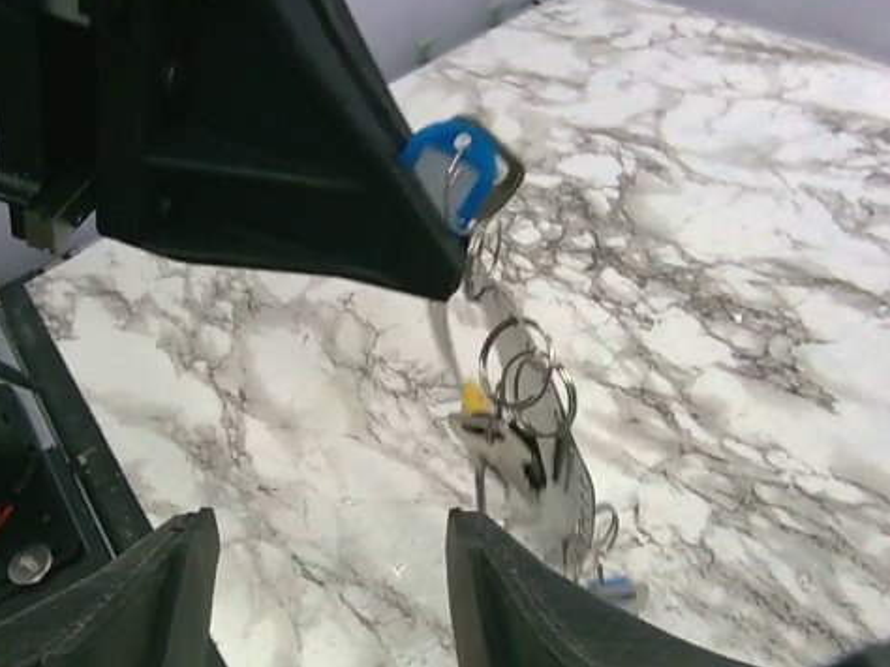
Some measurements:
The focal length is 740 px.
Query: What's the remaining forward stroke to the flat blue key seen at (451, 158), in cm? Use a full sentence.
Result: Ignoring sideways offset, the flat blue key seen at (451, 158) is ahead of the fingertips along the gripper's axis by 7.3 centimetres.
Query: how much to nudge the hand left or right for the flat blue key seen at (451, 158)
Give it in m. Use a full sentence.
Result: Seen from the wrist camera, the flat blue key seen at (451, 158) is offset from the fingertips by 0.028 metres to the right.
